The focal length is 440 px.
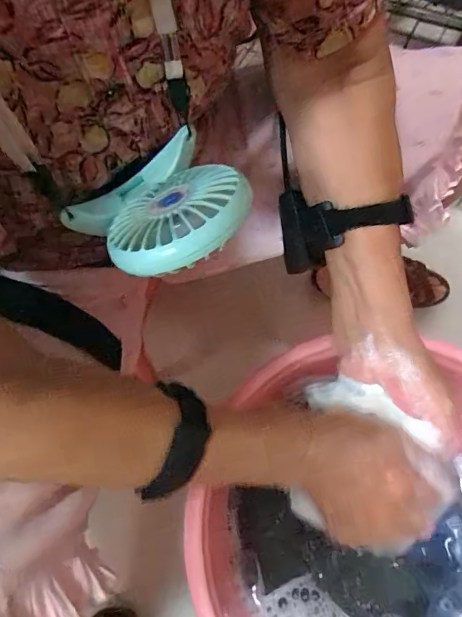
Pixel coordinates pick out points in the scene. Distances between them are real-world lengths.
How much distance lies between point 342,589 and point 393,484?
214 mm

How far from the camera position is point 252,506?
45.7cm

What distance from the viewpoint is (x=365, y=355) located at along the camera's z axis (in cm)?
32.6

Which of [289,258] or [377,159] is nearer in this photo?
[377,159]

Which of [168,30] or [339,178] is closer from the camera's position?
[168,30]

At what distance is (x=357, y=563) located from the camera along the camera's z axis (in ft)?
1.432

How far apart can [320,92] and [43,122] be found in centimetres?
18.3

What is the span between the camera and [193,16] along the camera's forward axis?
0.733ft

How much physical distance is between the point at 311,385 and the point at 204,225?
185mm

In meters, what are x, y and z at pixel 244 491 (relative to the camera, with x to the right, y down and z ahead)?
(0.014, 0.191, 0.463)

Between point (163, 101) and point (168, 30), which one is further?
point (163, 101)

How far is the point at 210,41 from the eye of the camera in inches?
9.57

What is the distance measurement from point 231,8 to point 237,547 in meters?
0.447

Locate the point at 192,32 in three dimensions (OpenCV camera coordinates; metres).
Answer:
(-0.020, -0.143, 0.230)

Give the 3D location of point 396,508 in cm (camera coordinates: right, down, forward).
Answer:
(10.6, 12.8, 28.5)

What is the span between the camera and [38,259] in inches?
12.35

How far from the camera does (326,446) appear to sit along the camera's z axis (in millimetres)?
305

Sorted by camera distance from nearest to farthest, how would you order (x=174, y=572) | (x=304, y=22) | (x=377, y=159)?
1. (x=304, y=22)
2. (x=377, y=159)
3. (x=174, y=572)

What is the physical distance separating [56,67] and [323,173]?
19.0cm

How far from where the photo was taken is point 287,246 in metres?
0.396

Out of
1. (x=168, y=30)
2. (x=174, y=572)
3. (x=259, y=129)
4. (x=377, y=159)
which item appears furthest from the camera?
(x=174, y=572)

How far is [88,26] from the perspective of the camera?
19.3cm

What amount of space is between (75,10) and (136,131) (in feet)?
0.247
